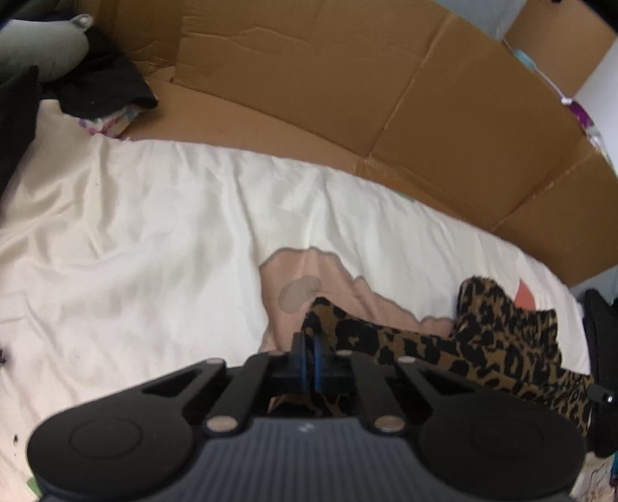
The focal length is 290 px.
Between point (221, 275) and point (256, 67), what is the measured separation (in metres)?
0.28

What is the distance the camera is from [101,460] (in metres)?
0.04

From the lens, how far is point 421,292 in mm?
230

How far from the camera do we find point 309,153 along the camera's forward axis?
0.31 meters

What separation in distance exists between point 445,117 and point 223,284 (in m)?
0.29

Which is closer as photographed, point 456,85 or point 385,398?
point 385,398

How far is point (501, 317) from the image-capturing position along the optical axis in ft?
0.65

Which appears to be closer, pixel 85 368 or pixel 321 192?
pixel 85 368

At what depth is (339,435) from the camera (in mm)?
54

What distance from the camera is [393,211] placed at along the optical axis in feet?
0.88

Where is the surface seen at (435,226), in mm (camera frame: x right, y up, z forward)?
(137, 48, 283)

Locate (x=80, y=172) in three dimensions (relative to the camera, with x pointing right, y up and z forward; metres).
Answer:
(-0.182, 0.079, 0.165)

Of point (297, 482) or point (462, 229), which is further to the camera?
point (462, 229)

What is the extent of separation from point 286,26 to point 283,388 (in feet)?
1.16

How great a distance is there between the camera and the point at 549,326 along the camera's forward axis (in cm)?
21.2

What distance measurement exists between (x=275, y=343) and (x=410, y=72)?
0.29 m

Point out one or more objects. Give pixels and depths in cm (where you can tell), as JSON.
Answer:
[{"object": "cardboard sheet", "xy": [425, 116], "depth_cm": 26.9}, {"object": "leopard-print garment", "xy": [502, 340]}, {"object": "white bedsheet", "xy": [135, 232], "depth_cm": 16.9}]

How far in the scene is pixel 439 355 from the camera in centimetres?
15.5
